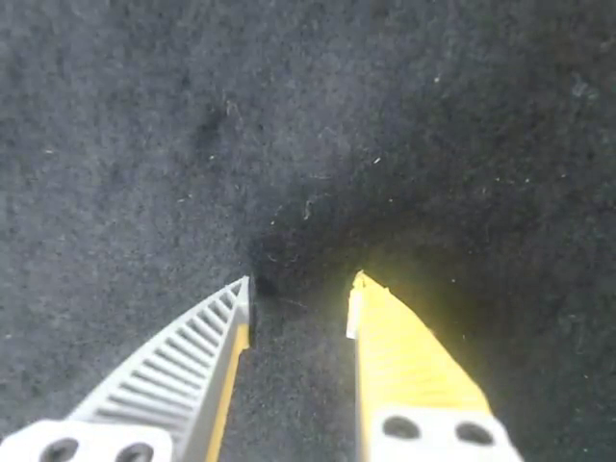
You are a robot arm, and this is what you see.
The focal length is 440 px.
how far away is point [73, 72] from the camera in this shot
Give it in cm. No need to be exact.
About 11 centimetres.

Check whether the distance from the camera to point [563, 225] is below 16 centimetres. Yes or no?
Yes.

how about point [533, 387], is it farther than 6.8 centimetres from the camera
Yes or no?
Yes.

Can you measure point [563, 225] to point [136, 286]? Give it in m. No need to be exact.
About 0.12 metres.

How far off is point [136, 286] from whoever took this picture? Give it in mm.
About 126 millimetres.

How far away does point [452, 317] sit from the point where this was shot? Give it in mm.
About 128 millimetres.

